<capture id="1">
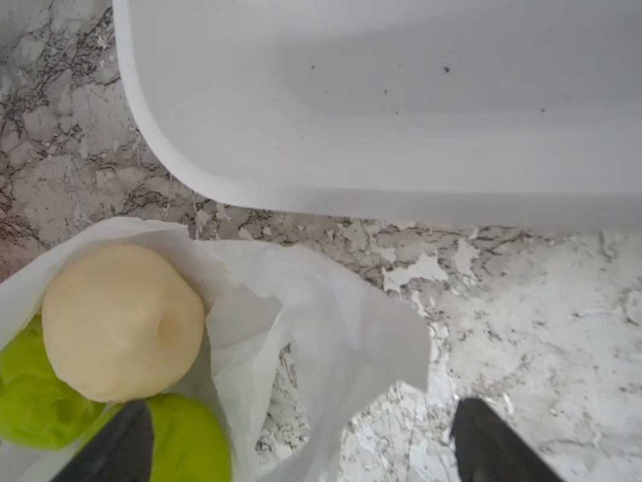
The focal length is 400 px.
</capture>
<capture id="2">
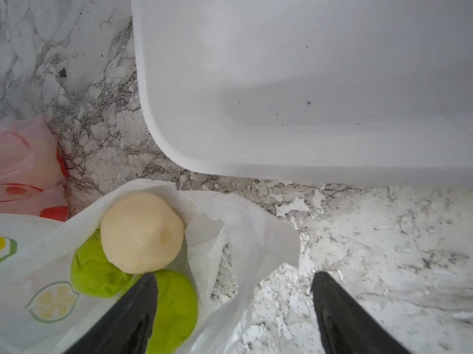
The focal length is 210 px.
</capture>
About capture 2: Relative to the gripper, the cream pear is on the left.
